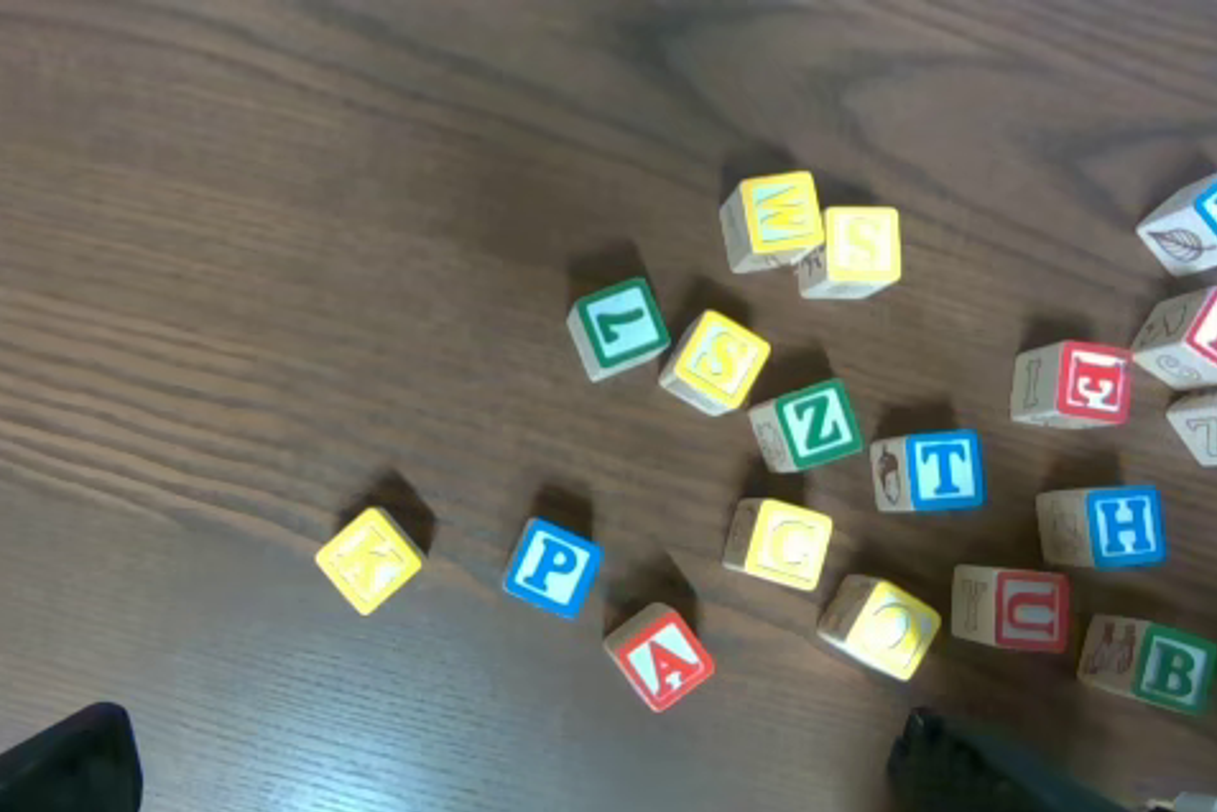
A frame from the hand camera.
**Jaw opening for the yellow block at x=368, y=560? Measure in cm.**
3.3 cm

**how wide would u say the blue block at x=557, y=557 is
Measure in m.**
0.031 m

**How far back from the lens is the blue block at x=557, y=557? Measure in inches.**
12.6 in

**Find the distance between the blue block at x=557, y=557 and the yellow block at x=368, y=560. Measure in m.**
0.073 m

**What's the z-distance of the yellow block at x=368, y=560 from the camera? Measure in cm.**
31.8 cm

